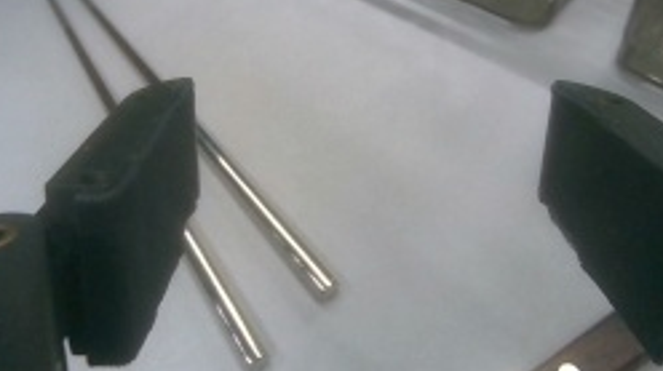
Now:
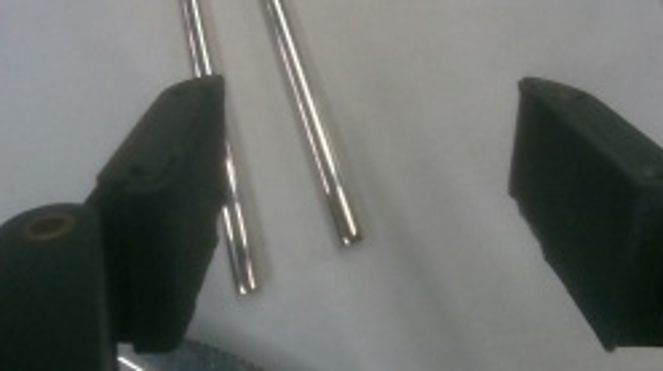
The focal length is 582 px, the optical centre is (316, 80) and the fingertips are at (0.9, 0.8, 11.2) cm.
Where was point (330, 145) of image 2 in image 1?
[287, 230]
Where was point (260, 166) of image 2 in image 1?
[239, 268]
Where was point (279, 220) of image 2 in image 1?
[266, 301]
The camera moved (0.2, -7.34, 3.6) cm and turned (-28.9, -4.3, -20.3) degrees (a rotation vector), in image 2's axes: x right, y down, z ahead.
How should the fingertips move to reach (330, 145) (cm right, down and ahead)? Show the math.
Same point in image 1: (287, 230)
Lens distortion: small
Corrected for the turn = (287, 230) rotated by (28.9, 4.3, 20.3) degrees = (333, -76)
Disparity in y = -76 - 145 = -221 px
Pixels from centre = -76 - 80 = -156 px
Depth = (focal length * move down - pixels from centre * move ahead) / disparity = (582 * (-7.34) - (-156) * 3.6) / (-221) = (-4271.88 - (-561.6)) / (-221) = -3710.28 / (-221) = 16.8 cm
Right of the camera = (x - centre x) * depth / focal length = (330 - 316) * 16.8 / 582 = 0.4 cm
Down from the camera = (y - centre y) * depth / focal length = (145 - 80) * 16.8 / 582 = 1.9 cm
Offset = (right, down, depth) - fingertips = (0.4, 1.9, 16.8) - (0.9, 0.8, 11.2) = (-0.5, 1.1, 5.6) cm
Would the fingertips close on that exact spot? no
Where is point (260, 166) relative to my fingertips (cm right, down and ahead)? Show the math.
Same point in image 1: (239, 268)
Lens distortion: small
Corrected for the turn = (239, 268) rotated by (28.9, 4.3, 20.3) degrees = (277, -57)
Disparity in y = -57 - 166 = -223 px
Pixels from centre = -57 - 80 = -137 px
Depth = (focal length * move down - pixels from centre * move ahead) / disparity = (582 * (-7.34) - (-137) * 3.6) / (-223) = (-4271.88 - (-493.2)) / (-223) = -3778.68 / (-223) = 16.9 cm
Right of the camera = (x - centre x) * depth / focal length = (260 - 316) * 16.9 / 582 = -1.6 cm
Down from the camera = (y - centre y) * depth / focal length = (166 - 80) * 16.9 / 582 = 2.5 cm
Offset = (right, down, depth) - fingertips = (-1.6, 2.5, 16.9) - (0.9, 0.8, 11.2) = (-2.5, 1.7, 5.7) cm
Would the fingertips close on that exact spot? no
